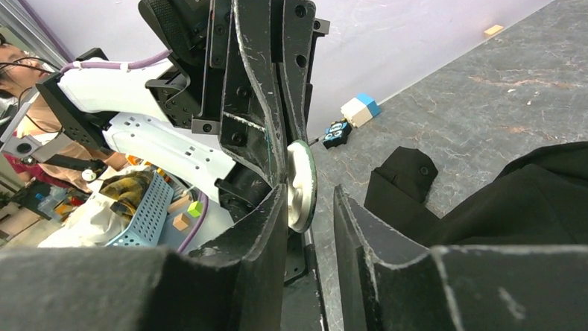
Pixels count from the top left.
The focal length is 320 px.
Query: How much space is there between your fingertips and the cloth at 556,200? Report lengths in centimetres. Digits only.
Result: 21.1
